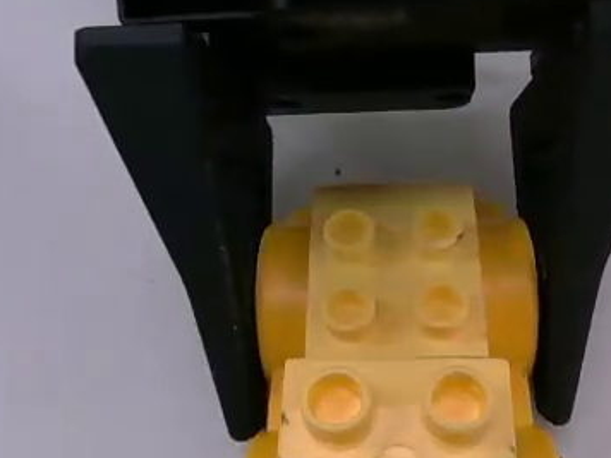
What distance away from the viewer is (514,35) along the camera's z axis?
0.391 feet

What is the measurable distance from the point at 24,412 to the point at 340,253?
90mm

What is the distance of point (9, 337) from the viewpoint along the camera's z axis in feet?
0.563

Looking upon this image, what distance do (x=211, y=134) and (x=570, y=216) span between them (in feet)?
0.203

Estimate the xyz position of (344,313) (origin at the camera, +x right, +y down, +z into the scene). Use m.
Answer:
(0.007, 0.014, 0.112)

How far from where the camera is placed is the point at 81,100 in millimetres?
218

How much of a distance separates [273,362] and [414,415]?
0.040 metres

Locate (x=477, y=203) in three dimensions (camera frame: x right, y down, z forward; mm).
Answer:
(34, -5, 131)

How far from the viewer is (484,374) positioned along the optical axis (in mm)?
91

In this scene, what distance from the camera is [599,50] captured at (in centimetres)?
10.3

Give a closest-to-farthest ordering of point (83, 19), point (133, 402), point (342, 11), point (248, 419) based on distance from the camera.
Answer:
1. point (342, 11)
2. point (248, 419)
3. point (133, 402)
4. point (83, 19)

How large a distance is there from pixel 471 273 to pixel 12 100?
164mm

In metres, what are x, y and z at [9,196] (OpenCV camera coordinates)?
(-0.081, -0.008, 0.199)

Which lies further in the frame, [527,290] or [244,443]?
[244,443]

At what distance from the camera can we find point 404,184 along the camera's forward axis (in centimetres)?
13.0

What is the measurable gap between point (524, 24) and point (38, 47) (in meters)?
0.173

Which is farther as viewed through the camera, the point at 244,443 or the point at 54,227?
the point at 54,227

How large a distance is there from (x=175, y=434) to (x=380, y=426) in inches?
3.01

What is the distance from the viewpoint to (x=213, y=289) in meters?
0.123

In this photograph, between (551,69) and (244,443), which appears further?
(244,443)

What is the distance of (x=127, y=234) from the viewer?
185 mm

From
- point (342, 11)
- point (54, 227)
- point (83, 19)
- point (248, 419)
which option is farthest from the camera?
point (83, 19)

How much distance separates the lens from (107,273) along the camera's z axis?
17.9 cm
